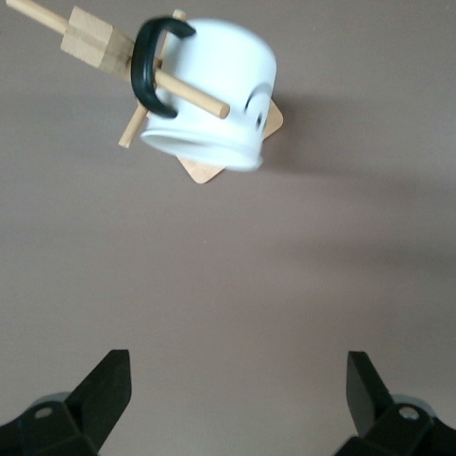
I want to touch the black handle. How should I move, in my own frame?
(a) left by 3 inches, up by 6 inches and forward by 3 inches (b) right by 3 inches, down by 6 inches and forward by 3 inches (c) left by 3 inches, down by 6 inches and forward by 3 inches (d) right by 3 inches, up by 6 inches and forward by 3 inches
(a)
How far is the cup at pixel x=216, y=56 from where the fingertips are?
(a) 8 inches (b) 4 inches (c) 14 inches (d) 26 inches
(a)
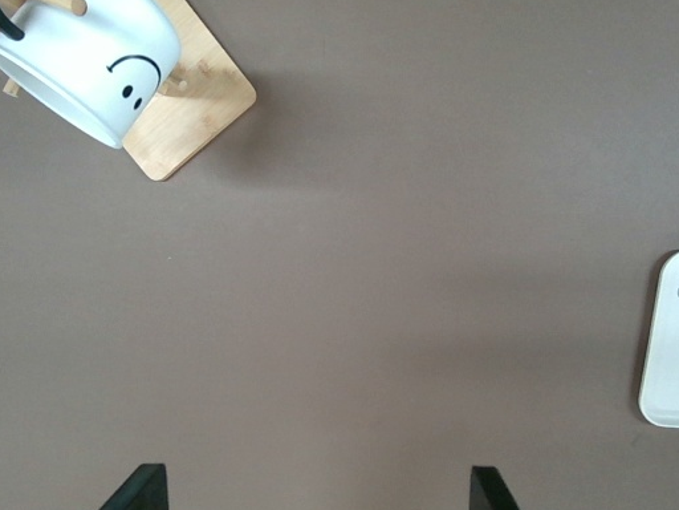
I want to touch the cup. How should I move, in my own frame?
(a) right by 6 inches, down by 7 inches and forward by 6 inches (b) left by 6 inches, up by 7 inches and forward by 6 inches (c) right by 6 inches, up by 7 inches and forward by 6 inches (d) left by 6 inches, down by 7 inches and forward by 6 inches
(b)
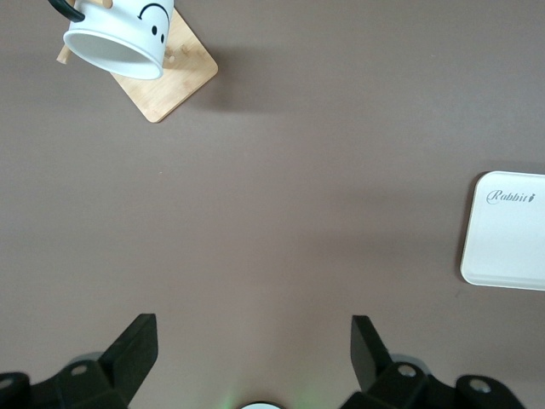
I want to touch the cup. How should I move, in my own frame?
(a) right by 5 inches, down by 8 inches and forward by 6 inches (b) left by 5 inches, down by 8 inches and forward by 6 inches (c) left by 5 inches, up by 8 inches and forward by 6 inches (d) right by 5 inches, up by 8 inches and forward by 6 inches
(c)
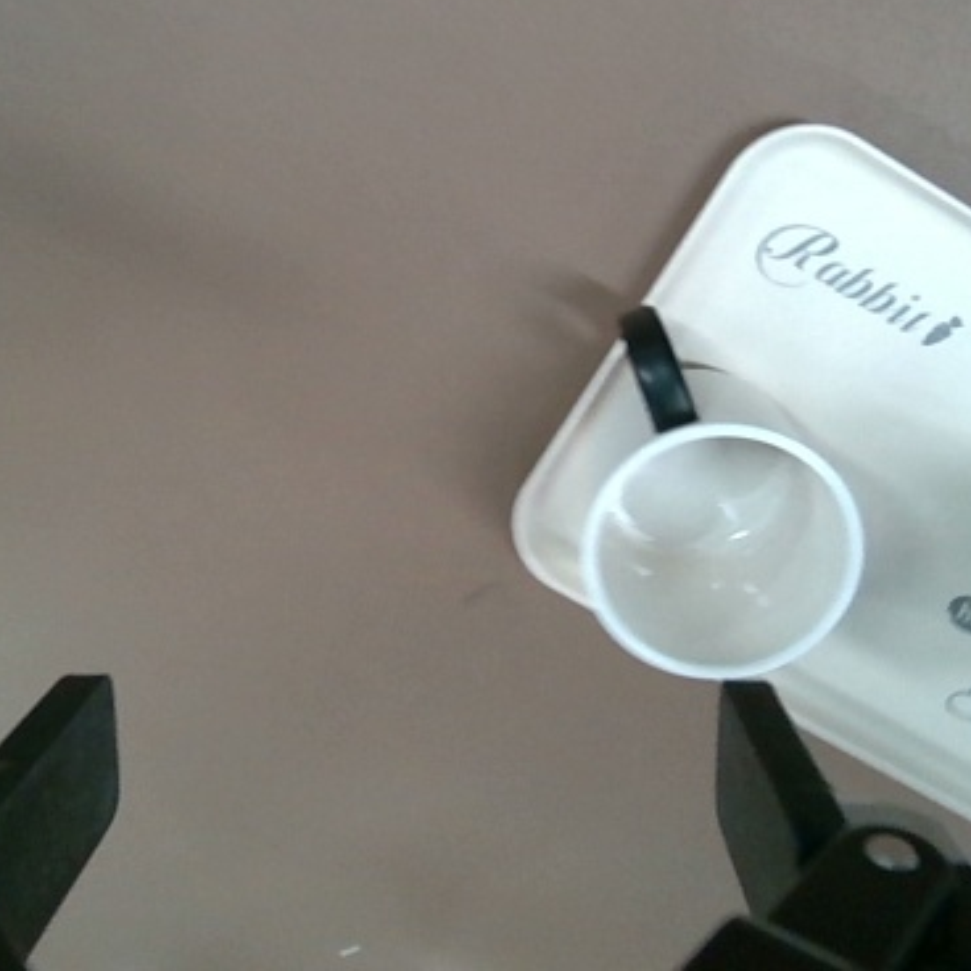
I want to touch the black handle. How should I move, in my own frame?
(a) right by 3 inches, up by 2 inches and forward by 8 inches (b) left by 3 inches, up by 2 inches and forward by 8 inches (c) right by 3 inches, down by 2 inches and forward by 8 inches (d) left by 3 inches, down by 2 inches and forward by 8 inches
(a)
